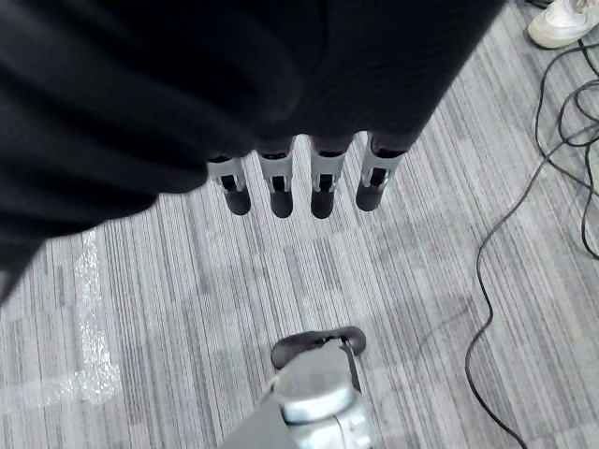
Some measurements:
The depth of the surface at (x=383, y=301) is 58.4 cm.
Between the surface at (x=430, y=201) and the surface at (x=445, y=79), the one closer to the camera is the surface at (x=445, y=79).
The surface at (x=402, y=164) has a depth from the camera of 62.2 cm.
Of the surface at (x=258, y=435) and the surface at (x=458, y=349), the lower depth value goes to the surface at (x=258, y=435).
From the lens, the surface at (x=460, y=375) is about 54.8 cm away.
